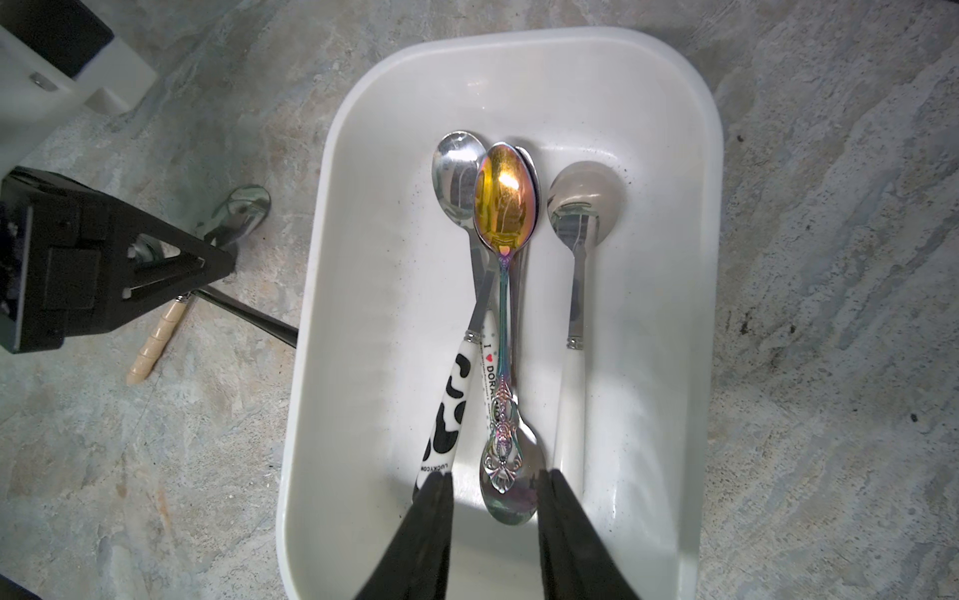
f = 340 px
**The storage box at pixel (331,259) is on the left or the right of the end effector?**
Left.

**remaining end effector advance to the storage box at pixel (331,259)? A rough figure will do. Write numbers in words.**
Nine centimetres.

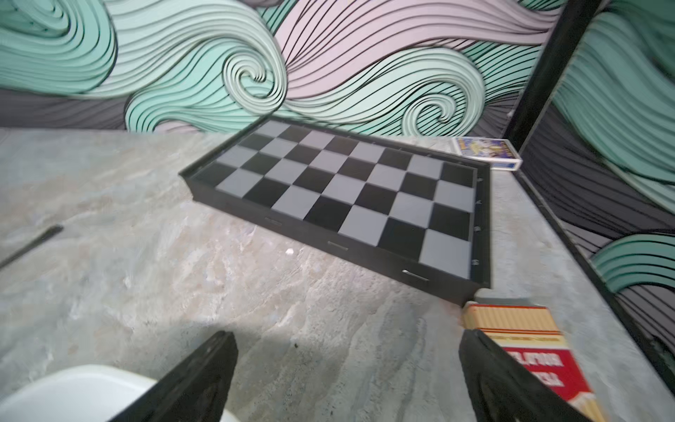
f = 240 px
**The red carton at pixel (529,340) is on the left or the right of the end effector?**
Right.

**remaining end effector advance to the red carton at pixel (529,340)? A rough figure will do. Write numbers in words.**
Six centimetres.

